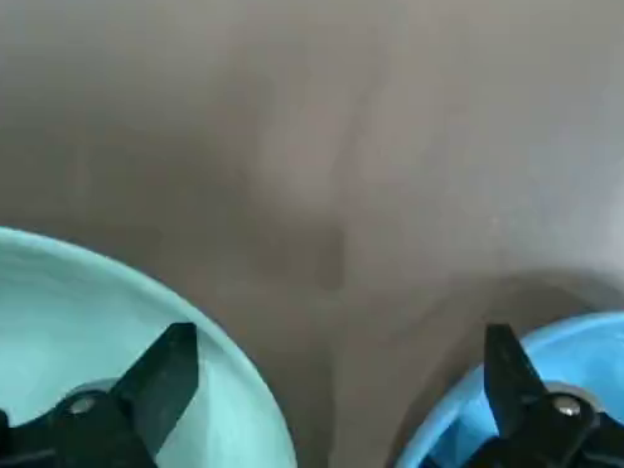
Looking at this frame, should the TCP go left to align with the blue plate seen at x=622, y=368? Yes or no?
No
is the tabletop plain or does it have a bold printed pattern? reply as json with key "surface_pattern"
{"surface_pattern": "plain"}
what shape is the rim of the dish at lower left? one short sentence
Its rim is a smooth curve, like part of a circle.
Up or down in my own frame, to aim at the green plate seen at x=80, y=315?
Up, toward the green plate seen at x=80, y=315.
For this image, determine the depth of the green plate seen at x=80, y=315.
That's 5.5 inches.
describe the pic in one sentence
A wrist camera view of a brownish-grey surface with a mint green dish at lower left, a blue dish at lower right, and black gripper fingers in front of them.
